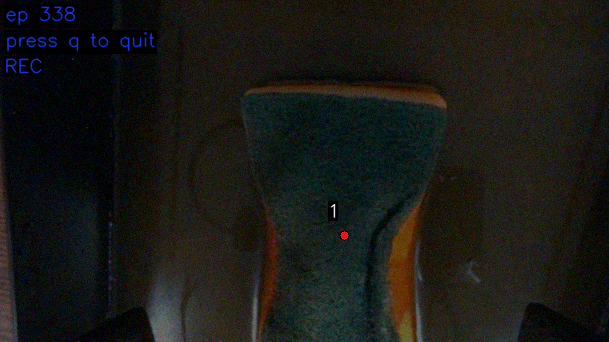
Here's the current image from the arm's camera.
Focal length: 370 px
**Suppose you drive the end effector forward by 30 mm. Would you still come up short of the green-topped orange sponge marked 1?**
no

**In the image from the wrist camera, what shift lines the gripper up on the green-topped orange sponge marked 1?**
right by 2 mm and up by 16 mm

